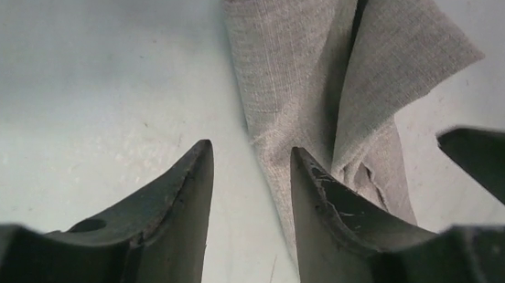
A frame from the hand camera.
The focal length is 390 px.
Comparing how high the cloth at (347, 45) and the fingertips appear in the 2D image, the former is higher.
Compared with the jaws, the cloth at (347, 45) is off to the right.
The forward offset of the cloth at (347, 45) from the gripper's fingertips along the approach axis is 7.3 cm.
